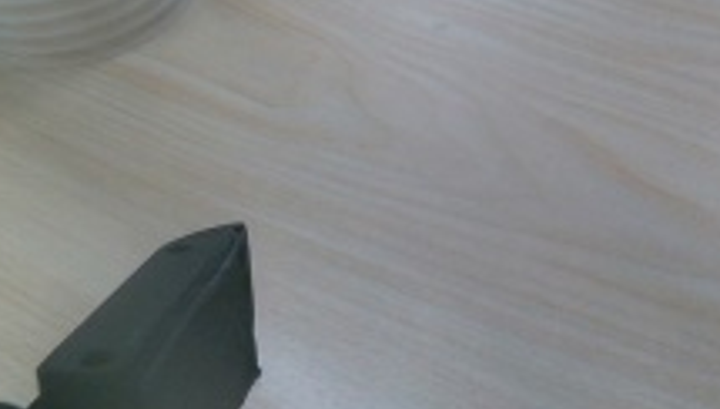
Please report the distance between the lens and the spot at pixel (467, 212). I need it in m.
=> 0.163 metres
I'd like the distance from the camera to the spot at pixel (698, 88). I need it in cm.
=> 18.0 centimetres
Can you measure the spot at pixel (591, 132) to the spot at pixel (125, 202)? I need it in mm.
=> 112 millimetres
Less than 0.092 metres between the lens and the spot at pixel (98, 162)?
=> Nope
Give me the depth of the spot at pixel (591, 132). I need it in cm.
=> 17.4 centimetres
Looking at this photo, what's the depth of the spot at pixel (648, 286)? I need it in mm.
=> 146 millimetres
